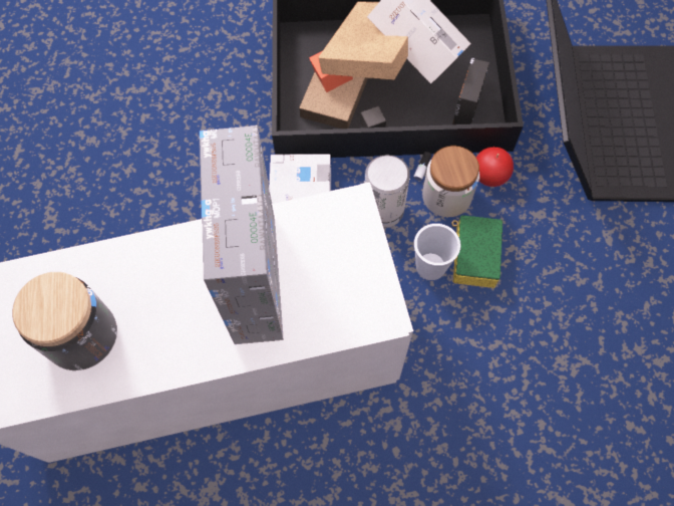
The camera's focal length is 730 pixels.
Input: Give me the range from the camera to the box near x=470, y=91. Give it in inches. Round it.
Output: 47
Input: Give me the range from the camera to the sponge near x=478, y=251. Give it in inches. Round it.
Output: 44
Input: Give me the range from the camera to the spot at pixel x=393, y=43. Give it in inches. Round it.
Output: 46
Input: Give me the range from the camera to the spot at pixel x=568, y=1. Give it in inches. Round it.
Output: 54
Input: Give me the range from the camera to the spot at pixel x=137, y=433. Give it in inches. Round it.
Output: 39
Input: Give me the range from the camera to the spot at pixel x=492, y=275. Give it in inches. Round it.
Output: 43
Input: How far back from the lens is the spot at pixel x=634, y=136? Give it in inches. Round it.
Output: 48
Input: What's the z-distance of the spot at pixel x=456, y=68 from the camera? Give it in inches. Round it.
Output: 51
